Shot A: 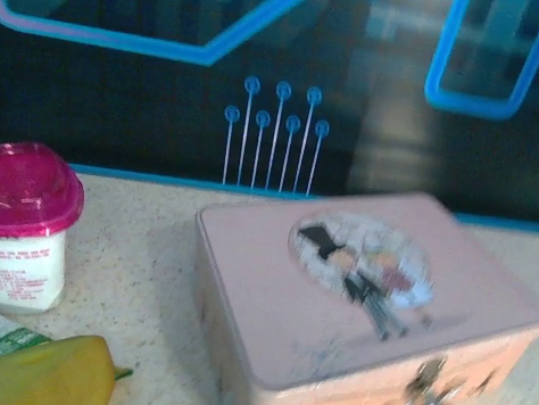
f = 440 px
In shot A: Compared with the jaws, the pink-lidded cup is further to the left in the image.
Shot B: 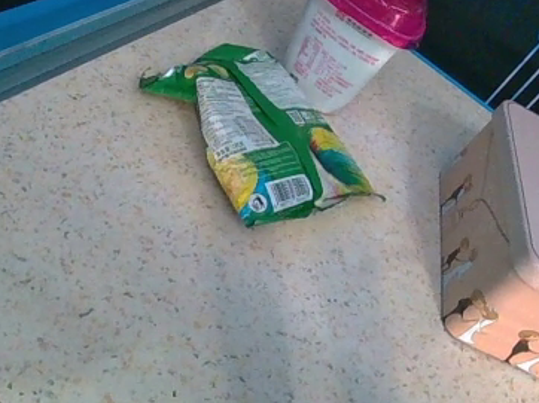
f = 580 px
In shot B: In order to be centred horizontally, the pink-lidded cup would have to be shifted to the left.
